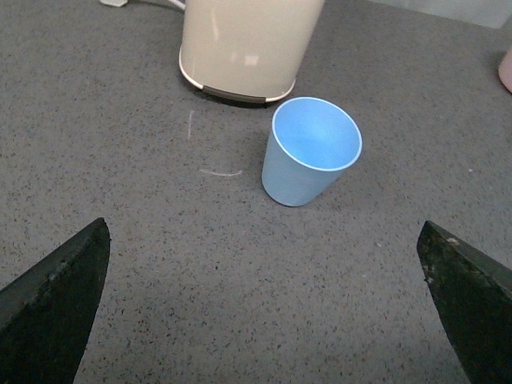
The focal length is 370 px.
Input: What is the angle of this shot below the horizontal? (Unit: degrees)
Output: 56°.
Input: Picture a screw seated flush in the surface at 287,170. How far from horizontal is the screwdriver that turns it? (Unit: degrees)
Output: 9°.
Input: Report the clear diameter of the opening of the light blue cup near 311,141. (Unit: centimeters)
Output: 7.5cm.
